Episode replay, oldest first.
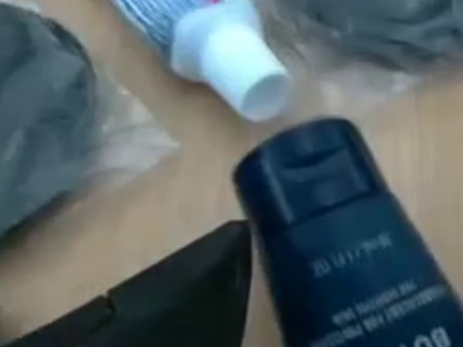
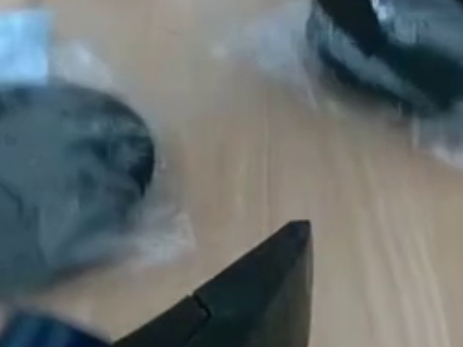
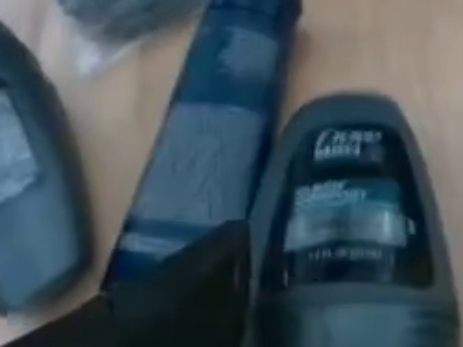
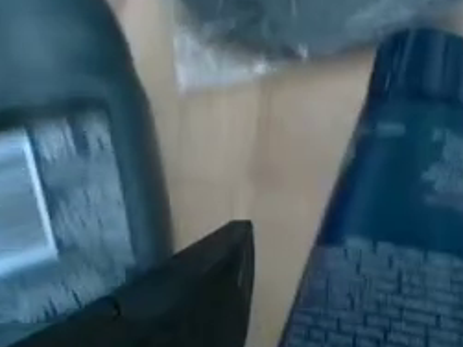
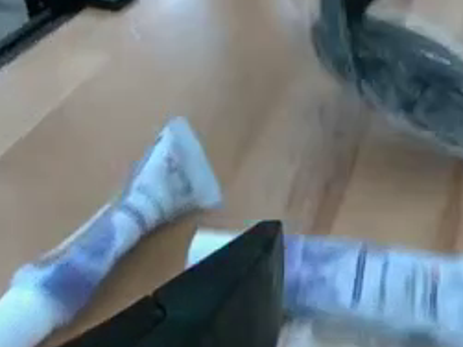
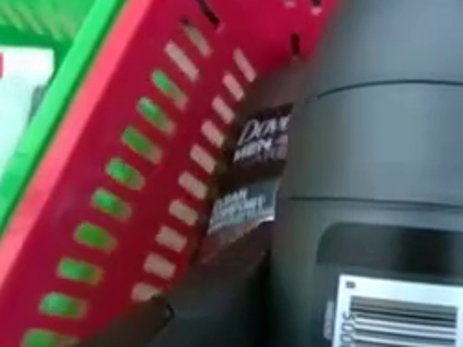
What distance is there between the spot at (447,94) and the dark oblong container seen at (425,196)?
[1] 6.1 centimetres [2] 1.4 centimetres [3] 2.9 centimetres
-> 2
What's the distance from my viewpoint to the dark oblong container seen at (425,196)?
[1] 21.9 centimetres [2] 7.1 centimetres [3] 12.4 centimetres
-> 2
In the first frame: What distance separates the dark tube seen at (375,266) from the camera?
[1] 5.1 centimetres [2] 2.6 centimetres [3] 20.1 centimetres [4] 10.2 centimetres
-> 4
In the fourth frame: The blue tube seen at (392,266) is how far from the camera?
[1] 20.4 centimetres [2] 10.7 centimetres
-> 2
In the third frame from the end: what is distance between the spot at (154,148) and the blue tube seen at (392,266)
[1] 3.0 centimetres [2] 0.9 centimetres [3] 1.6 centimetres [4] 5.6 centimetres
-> 4
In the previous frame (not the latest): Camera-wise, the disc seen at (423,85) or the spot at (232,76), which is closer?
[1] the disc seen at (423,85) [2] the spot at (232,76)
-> 1
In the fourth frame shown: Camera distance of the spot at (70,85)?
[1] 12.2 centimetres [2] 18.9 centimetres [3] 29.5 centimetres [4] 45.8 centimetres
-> 1
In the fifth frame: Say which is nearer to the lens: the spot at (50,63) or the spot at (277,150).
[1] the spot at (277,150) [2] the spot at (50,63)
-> 1
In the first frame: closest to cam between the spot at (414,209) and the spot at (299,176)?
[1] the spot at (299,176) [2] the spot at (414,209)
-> 1
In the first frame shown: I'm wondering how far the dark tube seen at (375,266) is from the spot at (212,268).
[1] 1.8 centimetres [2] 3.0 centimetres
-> 2
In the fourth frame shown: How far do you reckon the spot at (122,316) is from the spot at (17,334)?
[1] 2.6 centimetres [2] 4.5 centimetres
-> 2
